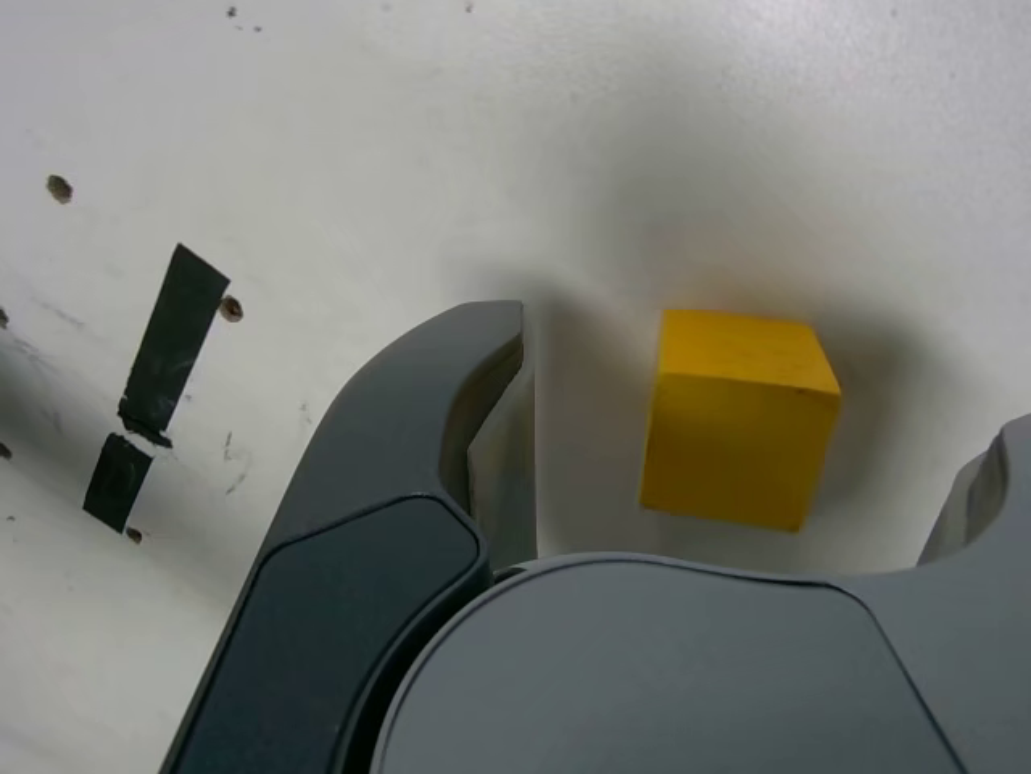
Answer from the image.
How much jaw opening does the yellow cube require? 0.039 metres
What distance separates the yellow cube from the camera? 0.138 metres
